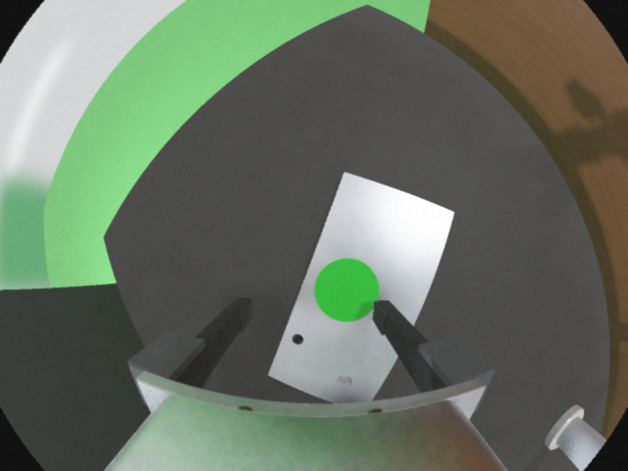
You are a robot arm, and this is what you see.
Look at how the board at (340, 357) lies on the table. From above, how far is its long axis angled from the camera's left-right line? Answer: 69 deg.
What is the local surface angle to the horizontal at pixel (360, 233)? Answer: 0 deg.
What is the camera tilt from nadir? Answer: 12 deg.
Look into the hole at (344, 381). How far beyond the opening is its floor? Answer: 0.008m.
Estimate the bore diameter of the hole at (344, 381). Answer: 0.014m.
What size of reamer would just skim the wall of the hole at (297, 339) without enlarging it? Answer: 0.011m.
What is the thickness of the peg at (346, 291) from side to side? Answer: 0.051m.
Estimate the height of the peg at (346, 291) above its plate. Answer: 0.009m.
